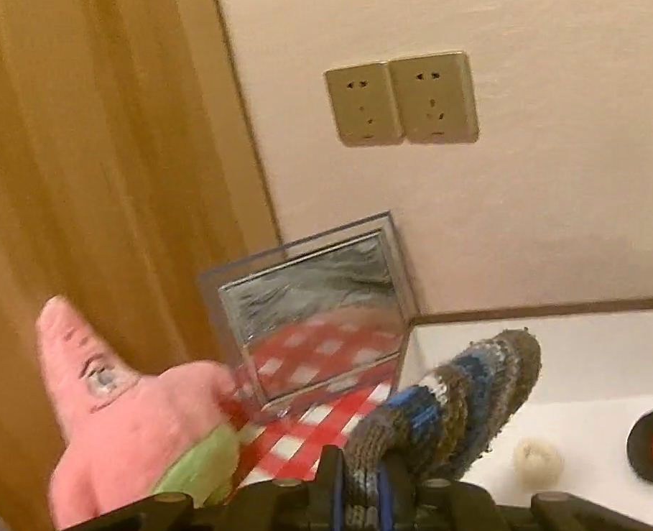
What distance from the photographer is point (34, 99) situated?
0.453 meters

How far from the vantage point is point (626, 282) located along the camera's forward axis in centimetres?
46.6

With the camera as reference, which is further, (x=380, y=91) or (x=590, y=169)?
(x=380, y=91)

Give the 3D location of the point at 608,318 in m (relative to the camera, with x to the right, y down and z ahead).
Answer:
(0.251, 0.043, 0.430)

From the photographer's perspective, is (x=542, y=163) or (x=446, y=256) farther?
(x=446, y=256)

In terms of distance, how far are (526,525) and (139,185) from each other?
0.556m

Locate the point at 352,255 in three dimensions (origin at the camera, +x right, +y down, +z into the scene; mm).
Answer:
(28, -11, 576)

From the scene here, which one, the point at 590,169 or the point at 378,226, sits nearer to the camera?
the point at 590,169

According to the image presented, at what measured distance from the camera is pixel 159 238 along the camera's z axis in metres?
0.588

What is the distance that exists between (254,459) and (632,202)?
45.1 cm

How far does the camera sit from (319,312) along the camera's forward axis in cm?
57.5

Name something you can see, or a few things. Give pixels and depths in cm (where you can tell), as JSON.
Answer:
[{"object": "striped knitted sock", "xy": [450, 409]}, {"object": "pink plush star", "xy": [125, 405], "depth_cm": 43.6}, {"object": "white open box", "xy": [590, 344], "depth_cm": 44.6}]

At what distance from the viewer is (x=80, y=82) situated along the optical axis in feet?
1.610

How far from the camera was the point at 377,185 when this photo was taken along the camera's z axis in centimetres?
60.8

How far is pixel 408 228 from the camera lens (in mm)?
607

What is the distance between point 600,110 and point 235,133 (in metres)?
0.432

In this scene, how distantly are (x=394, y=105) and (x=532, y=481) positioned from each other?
39.1cm

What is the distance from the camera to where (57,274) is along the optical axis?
0.494m
